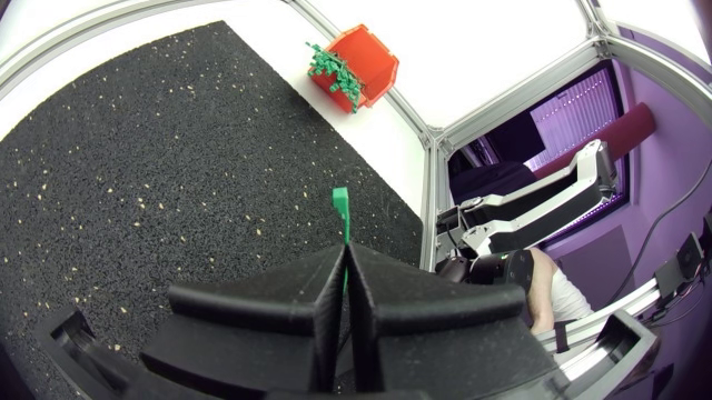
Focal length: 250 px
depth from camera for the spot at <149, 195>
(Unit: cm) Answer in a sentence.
From the viewpoint of this photo, the spot at <149, 195> is 18.8 cm away.
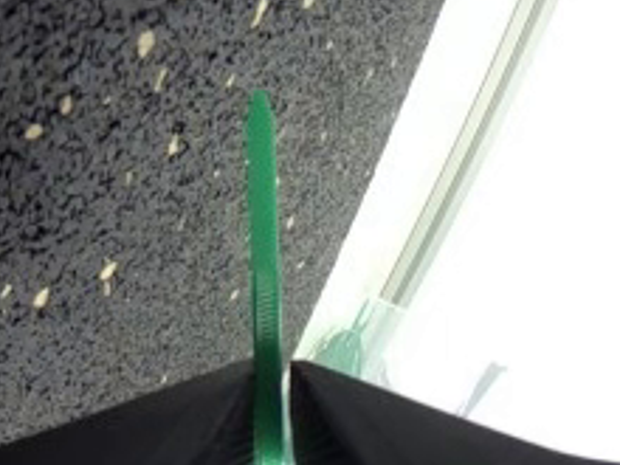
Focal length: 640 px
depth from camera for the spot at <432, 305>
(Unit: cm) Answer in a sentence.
From the viewpoint of this photo, the spot at <432, 305> is 80.0 cm away.
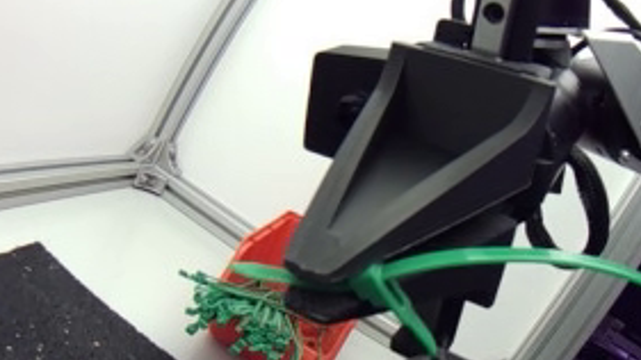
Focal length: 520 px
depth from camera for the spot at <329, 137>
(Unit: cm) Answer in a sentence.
From the viewpoint of this photo, the spot at <329, 137> is 20.7 cm away.
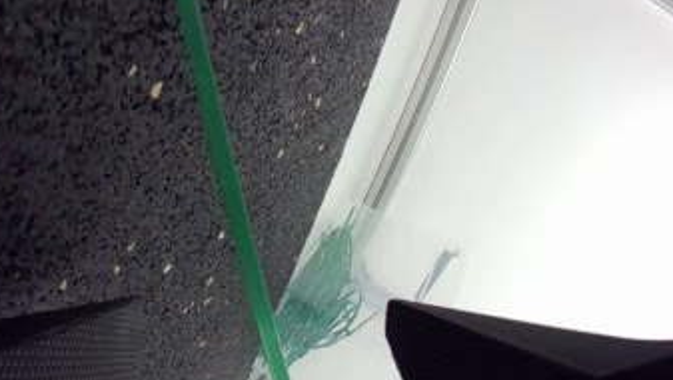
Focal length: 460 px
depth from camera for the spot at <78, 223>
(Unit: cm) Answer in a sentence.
From the viewpoint of this photo, the spot at <78, 223> is 10.3 cm away.
